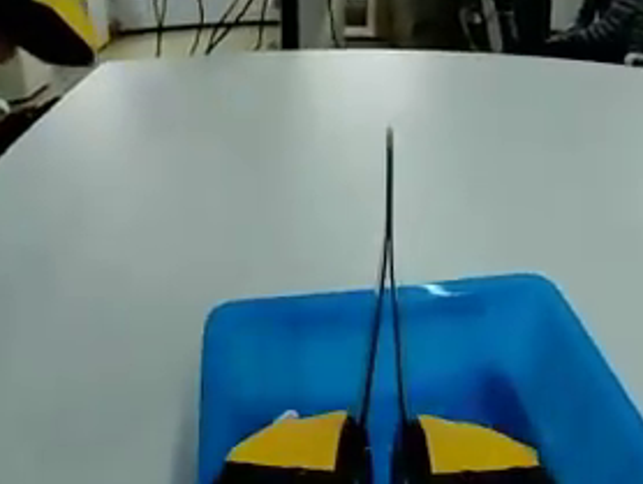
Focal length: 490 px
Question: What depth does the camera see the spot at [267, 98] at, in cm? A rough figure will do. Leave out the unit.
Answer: 47

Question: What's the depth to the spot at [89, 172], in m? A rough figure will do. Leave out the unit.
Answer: 0.35

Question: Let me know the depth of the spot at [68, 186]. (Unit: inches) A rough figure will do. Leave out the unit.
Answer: 13

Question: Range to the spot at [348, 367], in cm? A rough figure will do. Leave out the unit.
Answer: 17

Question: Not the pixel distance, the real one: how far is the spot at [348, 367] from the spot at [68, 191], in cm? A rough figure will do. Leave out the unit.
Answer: 26

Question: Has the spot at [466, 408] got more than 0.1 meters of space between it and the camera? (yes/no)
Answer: Yes.

